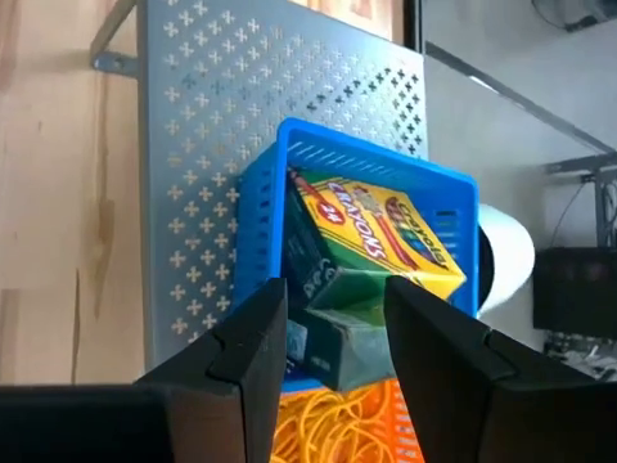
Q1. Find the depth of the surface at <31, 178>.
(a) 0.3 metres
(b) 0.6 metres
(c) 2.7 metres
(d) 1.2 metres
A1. (a) 0.3 metres

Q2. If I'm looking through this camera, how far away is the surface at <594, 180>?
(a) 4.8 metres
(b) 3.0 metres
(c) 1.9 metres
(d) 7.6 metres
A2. (b) 3.0 metres

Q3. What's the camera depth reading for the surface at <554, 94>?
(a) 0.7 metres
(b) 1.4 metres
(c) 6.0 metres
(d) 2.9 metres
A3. (d) 2.9 metres

